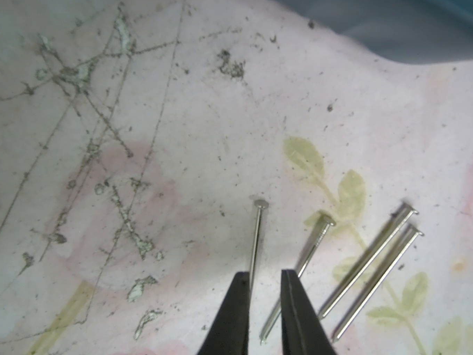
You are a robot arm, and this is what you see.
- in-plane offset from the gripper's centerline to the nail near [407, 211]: right by 7.0 cm, up by 1.1 cm
